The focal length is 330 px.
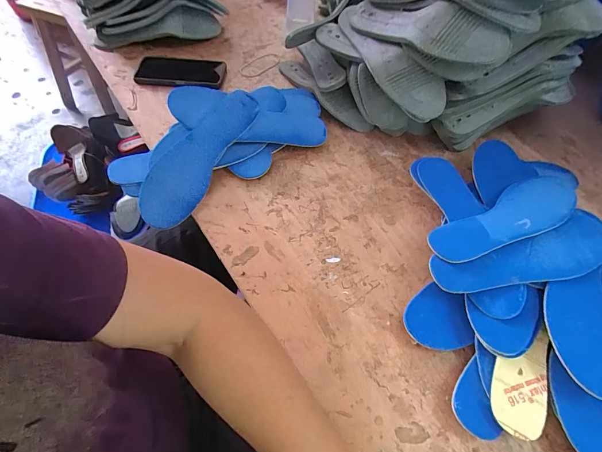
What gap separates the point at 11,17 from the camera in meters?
1.962

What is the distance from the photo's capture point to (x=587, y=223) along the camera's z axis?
1.387 ft

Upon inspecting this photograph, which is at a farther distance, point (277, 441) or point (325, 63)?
point (325, 63)

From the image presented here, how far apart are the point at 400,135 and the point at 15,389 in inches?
22.52

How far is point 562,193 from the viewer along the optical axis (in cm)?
45.6

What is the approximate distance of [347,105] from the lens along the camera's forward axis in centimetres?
56.3

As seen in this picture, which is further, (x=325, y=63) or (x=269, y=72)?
(x=269, y=72)

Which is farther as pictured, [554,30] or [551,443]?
[554,30]

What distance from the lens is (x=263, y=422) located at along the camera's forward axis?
264mm

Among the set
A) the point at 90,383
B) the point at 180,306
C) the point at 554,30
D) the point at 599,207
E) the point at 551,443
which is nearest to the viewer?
the point at 90,383

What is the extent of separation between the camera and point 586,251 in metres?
0.403

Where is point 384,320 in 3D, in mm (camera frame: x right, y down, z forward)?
(100, 113, 393)

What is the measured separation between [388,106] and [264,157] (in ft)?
0.723

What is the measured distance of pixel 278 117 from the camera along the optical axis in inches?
20.82

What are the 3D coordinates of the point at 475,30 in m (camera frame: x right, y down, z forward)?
(0.226, -0.254, 0.422)

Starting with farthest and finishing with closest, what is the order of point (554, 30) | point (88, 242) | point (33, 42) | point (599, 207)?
point (33, 42), point (599, 207), point (554, 30), point (88, 242)

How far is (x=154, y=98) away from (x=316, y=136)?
1.030 feet

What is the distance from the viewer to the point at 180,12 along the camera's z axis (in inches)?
26.34

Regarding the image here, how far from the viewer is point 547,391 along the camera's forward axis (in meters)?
0.338

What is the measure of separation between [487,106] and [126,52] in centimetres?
69.3

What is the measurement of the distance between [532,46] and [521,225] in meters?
0.259

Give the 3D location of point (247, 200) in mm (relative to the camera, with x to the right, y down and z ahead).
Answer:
(-78, -37, 477)

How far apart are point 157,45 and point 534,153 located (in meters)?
0.754
